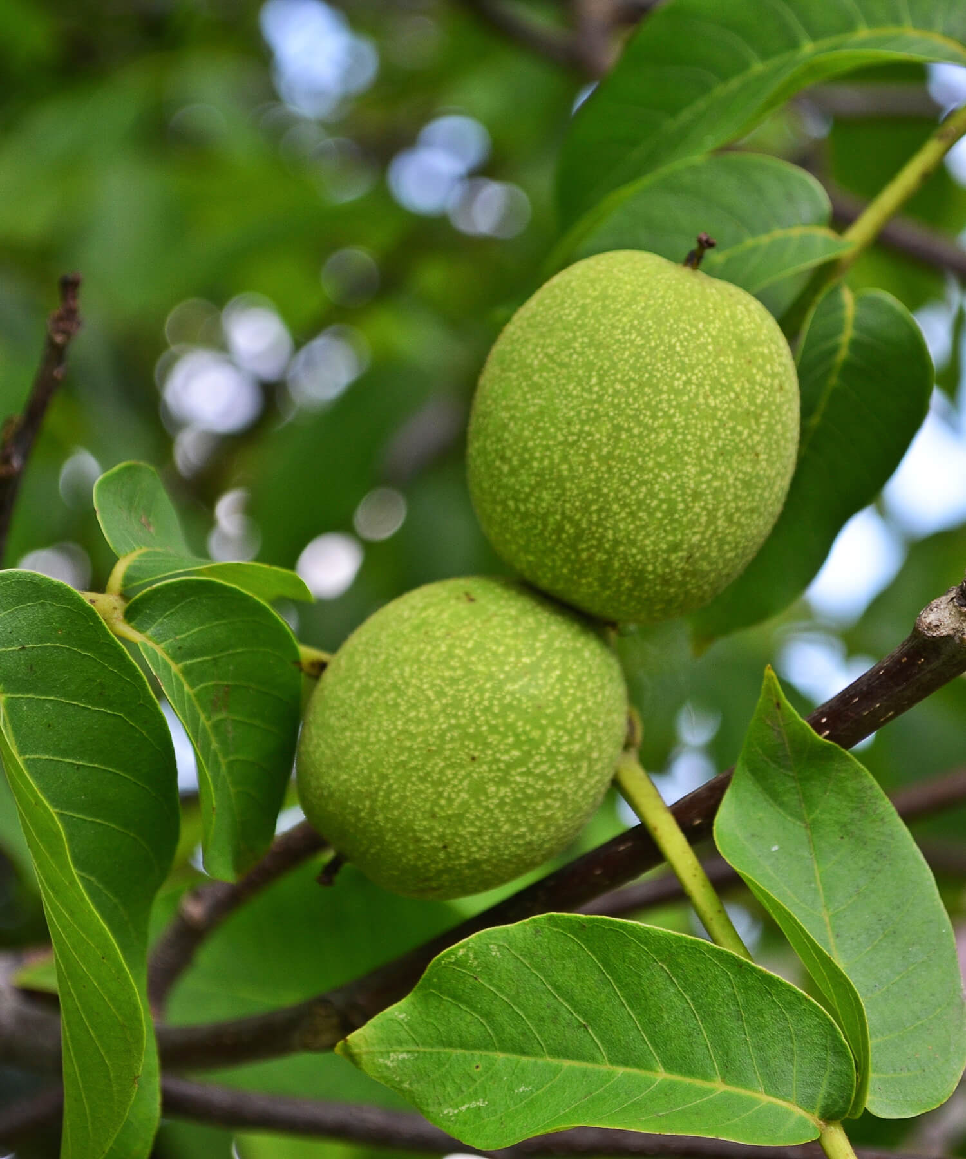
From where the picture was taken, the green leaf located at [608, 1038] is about 228 mm away.
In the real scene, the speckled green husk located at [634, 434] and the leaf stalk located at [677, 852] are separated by 59 mm, point to point.
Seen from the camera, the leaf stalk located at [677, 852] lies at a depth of 255 mm.
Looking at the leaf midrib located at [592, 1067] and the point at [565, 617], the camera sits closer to the leaf midrib located at [592, 1067].
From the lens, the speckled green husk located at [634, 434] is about 260 mm away.
